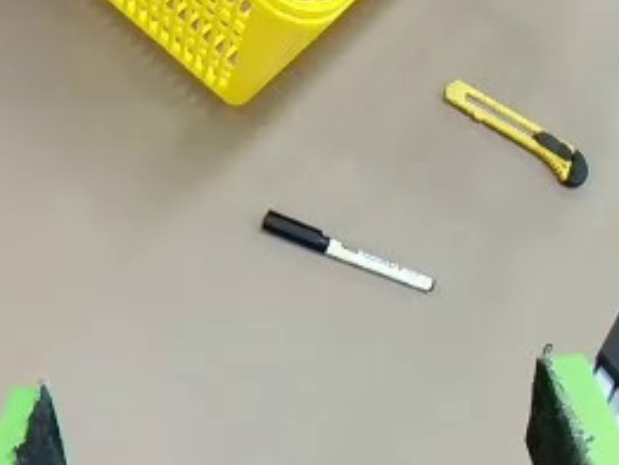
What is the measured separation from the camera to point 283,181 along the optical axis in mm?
646

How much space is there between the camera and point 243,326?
59.6 centimetres

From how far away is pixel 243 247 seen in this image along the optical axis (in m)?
0.617

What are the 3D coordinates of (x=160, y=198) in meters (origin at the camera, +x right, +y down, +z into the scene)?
(-0.107, -0.024, 0.611)

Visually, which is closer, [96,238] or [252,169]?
[96,238]

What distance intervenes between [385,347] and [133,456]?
196 millimetres

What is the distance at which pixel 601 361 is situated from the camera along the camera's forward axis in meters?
0.839

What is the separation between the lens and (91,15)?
64.6 cm

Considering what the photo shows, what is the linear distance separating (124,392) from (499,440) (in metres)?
0.276

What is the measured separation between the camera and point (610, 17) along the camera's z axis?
82.4cm

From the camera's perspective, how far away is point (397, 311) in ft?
2.083

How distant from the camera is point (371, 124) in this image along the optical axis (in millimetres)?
688

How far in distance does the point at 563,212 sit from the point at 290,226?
9.77 inches

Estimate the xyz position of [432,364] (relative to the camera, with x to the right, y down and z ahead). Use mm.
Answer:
(92, 98, 630)

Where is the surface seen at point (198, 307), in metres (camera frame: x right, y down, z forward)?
(-0.076, 0.052, 0.591)

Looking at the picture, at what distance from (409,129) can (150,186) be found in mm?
220

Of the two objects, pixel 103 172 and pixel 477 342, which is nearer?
pixel 103 172

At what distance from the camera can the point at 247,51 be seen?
1.833 ft

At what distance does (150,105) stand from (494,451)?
0.365 m

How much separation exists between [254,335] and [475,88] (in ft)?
0.982
